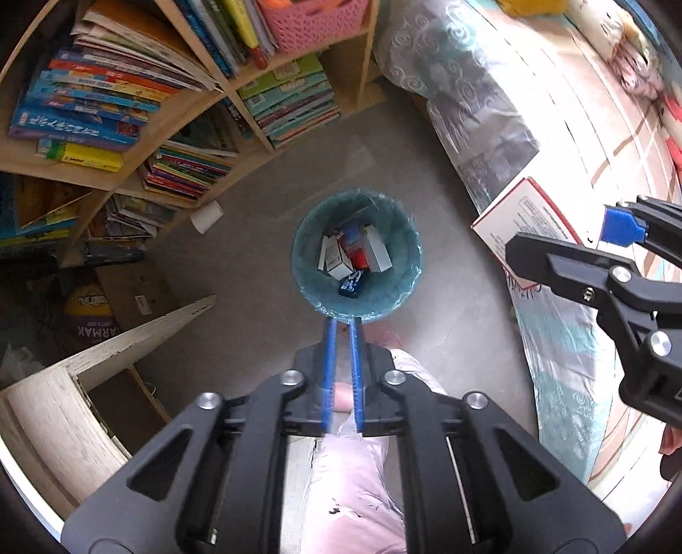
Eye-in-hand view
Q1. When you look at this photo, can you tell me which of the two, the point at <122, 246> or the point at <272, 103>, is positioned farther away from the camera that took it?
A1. The point at <122, 246>

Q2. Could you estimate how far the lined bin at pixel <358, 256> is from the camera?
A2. Approximately 68.4 centimetres

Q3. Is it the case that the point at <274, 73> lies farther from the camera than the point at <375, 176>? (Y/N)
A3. N

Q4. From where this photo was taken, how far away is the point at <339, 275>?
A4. Approximately 66.7 centimetres

